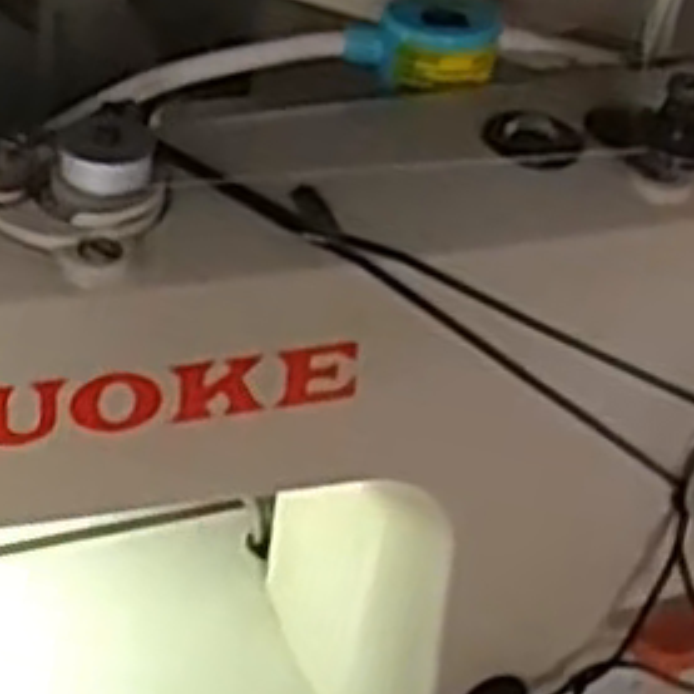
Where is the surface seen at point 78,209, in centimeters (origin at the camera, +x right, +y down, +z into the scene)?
(-7.1, -3.6, 41.9)

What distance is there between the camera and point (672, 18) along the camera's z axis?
2.715 feet

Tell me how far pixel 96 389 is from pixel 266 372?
0.046 metres

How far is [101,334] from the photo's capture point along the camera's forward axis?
407mm

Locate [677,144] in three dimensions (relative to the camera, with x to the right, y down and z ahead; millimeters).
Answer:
(96, -59, 464)

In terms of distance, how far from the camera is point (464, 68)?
1.718ft

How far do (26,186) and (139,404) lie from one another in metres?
0.065

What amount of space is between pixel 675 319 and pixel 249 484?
232 millimetres

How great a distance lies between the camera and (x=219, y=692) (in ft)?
1.976

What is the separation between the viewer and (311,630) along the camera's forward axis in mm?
603

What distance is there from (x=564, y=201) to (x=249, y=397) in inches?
4.25

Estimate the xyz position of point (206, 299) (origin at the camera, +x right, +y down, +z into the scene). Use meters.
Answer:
(-0.036, -0.012, 0.415)

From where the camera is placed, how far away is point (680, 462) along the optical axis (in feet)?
1.658

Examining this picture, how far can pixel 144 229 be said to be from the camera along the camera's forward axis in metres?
0.418

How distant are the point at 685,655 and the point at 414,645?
0.281 feet

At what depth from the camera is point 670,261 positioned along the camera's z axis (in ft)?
1.545

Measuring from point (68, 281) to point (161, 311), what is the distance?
0.026 metres

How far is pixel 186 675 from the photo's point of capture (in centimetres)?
60.3
